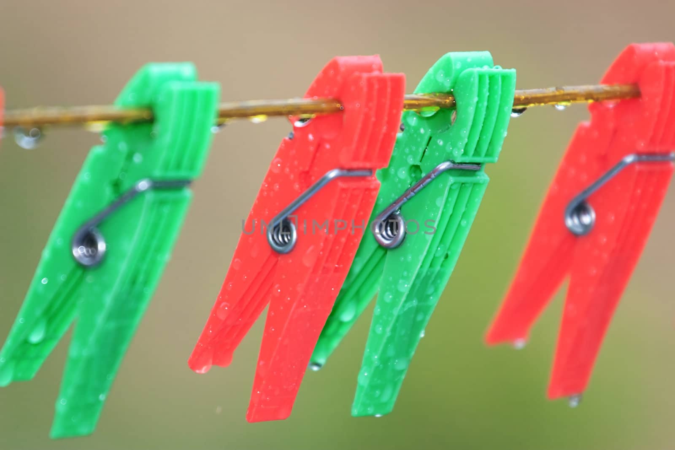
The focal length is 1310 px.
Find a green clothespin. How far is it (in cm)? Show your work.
Pixel: (420, 222)
Edge pixels: (352, 413), (484, 52)
Apparent size = √((484 − 352)² + (413 − 52)²) = 384 px
Real size ≈ 7.4 cm
Distance from the camera = focal length × real size / apparent size = 1310 × 7.4 / 384 = 25.2 cm
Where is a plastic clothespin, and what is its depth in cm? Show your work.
Pixel: (302, 231)
Edge pixels: (248, 420), (375, 56)
Apparent size = √((375 − 248)² + (420 − 56)²) = 386 px
Real size ≈ 7.0 cm
Distance from the camera = focal length × real size / apparent size = 1310 × 7.0 / 386 = 23.8 cm
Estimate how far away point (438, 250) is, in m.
0.249
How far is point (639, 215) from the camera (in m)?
0.269
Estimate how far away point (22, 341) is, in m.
0.232
